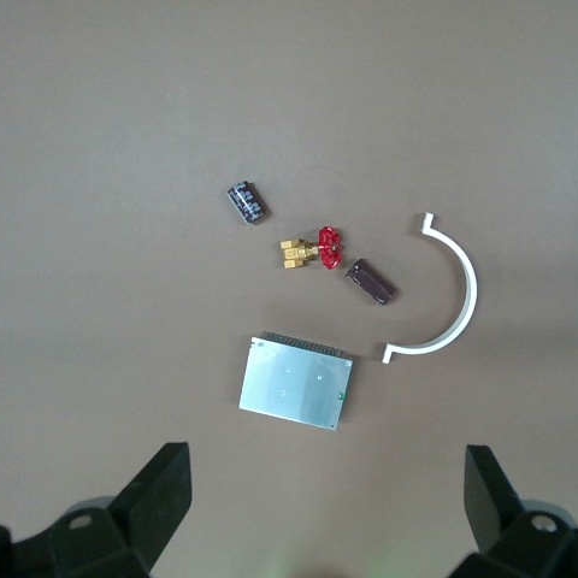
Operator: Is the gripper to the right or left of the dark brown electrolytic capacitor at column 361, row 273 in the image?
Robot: left
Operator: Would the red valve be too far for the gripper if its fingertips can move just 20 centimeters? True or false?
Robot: true
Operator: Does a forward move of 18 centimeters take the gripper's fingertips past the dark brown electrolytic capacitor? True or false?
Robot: false
